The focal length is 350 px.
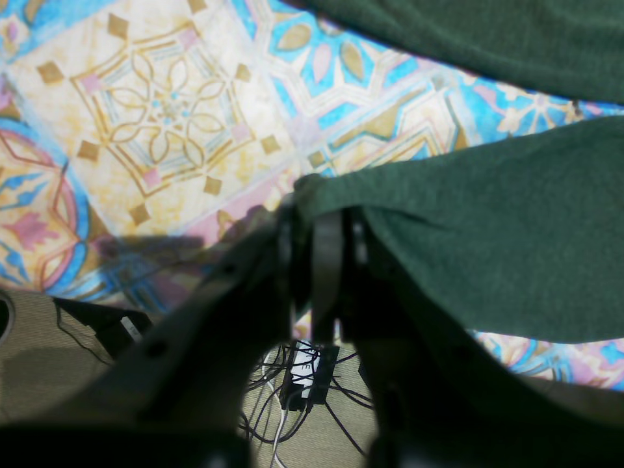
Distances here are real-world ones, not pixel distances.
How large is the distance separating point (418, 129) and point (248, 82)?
8.8 cm

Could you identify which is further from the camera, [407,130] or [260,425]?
[260,425]

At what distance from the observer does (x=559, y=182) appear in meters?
0.176

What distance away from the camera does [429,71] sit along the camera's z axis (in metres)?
0.179

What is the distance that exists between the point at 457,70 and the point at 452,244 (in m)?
0.091

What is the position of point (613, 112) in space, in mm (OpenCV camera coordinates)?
(162, -65, 185)

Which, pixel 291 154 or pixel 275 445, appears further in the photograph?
pixel 275 445

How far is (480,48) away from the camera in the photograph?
181 mm

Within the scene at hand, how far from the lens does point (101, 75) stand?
15.1 centimetres

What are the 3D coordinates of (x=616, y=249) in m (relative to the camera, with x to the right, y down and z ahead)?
(0.165, 0.008, 0.187)

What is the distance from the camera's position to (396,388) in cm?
7.5

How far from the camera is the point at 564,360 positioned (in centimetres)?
21.5

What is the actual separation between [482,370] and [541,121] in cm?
17.9

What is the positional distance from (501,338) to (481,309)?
26 millimetres

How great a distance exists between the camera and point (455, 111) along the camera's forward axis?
0.604ft

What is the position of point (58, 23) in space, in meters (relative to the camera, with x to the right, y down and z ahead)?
(-0.104, -0.087, 0.146)

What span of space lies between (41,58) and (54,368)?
96.5 centimetres

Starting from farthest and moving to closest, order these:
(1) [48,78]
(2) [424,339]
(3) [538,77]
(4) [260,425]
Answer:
1. (4) [260,425]
2. (3) [538,77]
3. (1) [48,78]
4. (2) [424,339]

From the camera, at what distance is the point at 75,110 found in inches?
5.93

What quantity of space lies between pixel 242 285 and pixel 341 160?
0.109 meters

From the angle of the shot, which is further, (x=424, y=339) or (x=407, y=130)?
(x=407, y=130)

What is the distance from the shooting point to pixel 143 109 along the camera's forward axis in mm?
155

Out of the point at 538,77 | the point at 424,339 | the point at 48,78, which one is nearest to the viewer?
the point at 424,339
